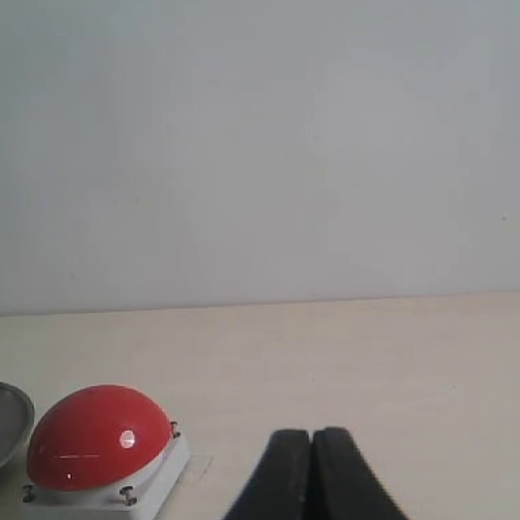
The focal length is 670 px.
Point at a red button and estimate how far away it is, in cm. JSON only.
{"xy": [99, 435], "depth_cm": 41.3}
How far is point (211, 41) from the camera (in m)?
0.604
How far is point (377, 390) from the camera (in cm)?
53.7
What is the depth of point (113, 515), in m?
0.403
